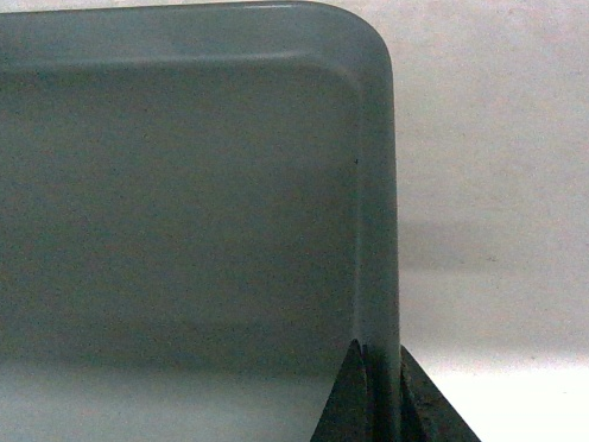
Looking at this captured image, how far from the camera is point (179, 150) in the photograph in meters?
0.151

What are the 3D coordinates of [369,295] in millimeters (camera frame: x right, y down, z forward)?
(19, 18, 116)

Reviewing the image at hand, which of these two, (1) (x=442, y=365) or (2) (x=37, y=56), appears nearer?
(1) (x=442, y=365)

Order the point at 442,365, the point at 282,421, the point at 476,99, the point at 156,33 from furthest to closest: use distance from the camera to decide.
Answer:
the point at 476,99 > the point at 156,33 > the point at 442,365 > the point at 282,421

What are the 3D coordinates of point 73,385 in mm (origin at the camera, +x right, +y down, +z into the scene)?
(-51, 38, 111)

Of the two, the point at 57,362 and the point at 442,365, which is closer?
the point at 57,362

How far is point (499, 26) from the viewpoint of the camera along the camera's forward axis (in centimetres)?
23.7

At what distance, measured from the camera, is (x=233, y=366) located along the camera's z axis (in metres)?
0.108

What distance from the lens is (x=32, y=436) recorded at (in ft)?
0.346

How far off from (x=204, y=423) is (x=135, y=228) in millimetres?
59

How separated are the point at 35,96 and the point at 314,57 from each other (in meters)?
0.098

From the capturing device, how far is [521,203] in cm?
17.6

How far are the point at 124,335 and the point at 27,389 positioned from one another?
2.4cm

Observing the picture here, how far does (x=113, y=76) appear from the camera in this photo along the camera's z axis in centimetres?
17.6

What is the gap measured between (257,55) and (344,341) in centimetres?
10.6

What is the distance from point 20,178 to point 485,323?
0.502 feet

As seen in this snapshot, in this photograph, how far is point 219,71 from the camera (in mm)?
169

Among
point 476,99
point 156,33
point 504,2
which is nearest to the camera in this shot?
point 156,33

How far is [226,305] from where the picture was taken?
118mm

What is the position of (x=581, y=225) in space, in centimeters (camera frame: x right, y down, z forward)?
(10.5, 0.1, 16.7)

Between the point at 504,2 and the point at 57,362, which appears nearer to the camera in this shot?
the point at 57,362

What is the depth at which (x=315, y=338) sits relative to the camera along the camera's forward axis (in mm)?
110
